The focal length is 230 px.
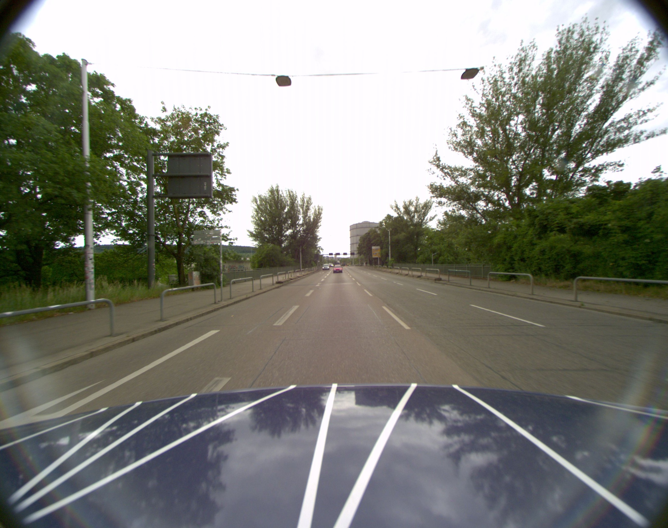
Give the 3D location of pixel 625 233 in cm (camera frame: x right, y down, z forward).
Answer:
(1163, -132, 942)

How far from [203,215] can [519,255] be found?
24.5 meters

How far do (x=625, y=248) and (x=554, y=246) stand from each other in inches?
159

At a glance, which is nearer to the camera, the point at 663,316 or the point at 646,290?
the point at 663,316

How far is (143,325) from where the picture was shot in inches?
270

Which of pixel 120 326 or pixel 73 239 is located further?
pixel 73 239

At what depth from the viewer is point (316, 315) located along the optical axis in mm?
7929

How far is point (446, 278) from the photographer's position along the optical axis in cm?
2039

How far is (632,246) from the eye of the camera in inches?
368

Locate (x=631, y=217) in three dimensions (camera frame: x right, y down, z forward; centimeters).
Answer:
(1169, -194, 925)

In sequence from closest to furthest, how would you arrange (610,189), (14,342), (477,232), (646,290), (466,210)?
(14,342) < (646,290) < (610,189) < (477,232) < (466,210)

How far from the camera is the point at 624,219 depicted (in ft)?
31.1

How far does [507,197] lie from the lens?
20.4m

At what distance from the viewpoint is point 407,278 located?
2452cm

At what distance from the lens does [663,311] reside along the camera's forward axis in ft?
22.2

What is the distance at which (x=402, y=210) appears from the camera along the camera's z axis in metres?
59.3

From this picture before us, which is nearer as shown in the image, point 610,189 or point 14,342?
point 14,342

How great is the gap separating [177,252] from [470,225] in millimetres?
24876

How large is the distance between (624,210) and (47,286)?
31.0 m

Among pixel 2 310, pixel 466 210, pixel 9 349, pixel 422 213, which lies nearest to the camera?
pixel 9 349

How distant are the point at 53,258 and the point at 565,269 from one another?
100.0 feet

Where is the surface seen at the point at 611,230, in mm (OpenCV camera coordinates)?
(11359, -1495, 9661)

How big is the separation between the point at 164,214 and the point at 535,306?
22916 millimetres
